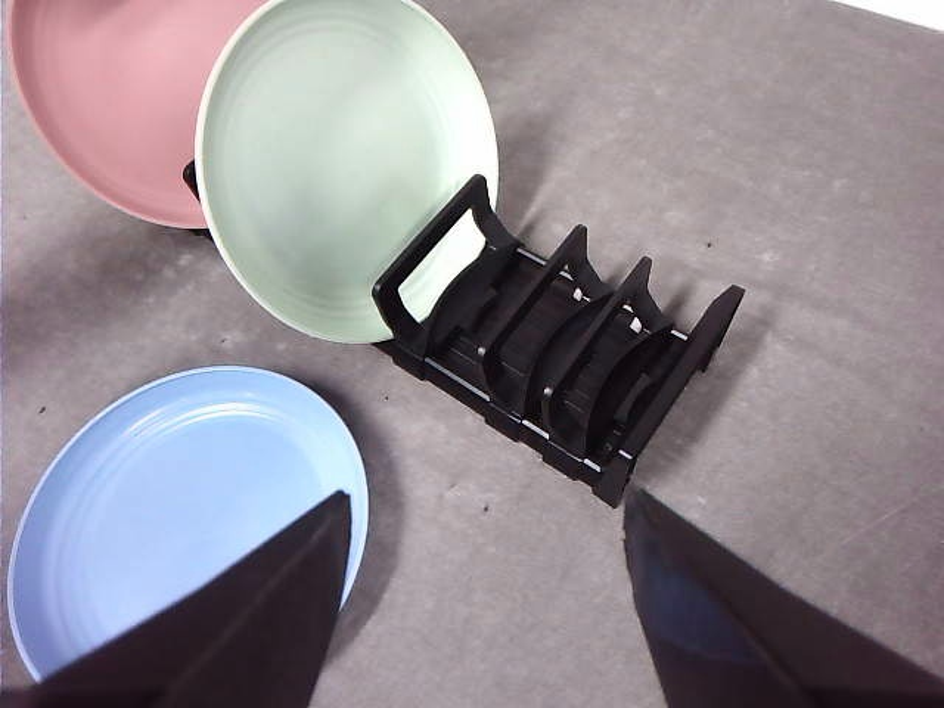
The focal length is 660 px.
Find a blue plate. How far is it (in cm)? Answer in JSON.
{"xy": [208, 457], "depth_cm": 40.1}
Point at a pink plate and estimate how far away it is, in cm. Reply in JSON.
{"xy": [109, 73], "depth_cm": 43.0}
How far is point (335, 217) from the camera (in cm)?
40.5
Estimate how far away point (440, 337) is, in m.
0.418
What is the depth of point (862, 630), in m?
0.344
